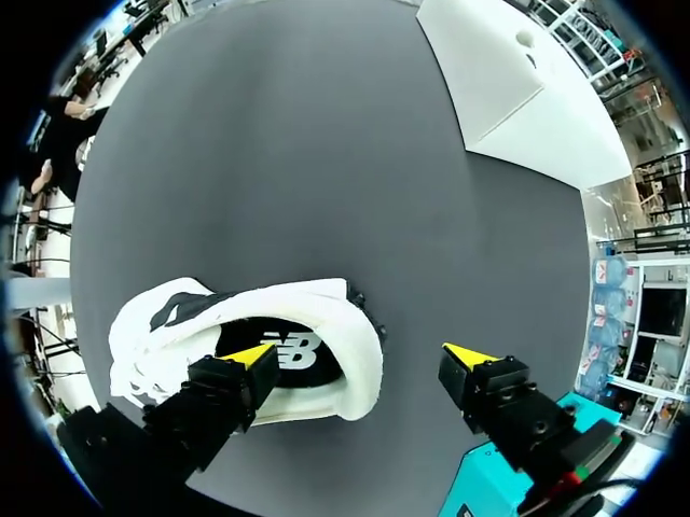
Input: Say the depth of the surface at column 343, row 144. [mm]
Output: 205 millimeters
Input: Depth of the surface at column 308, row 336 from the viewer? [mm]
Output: 154 millimeters
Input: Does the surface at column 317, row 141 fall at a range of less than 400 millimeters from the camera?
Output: yes
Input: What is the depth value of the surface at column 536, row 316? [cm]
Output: 23.4 centimeters
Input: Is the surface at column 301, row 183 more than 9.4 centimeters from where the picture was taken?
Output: yes
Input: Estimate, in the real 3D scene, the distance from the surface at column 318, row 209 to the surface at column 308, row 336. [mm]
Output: 112 millimeters
